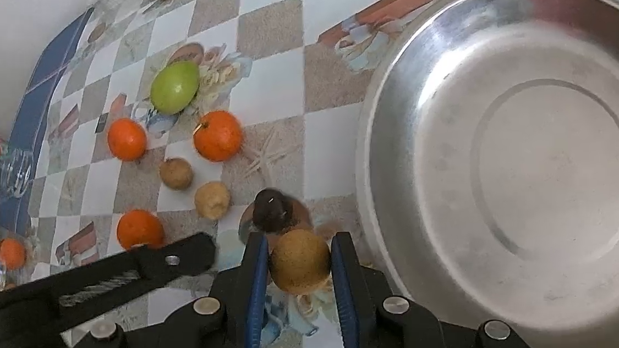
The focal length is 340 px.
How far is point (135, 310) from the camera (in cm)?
23.8
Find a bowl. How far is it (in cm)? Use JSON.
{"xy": [540, 173], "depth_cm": 15.4}
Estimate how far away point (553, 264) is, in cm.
13.4
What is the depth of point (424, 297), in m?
0.14
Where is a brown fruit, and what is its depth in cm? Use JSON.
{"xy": [301, 258], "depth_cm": 12.3}
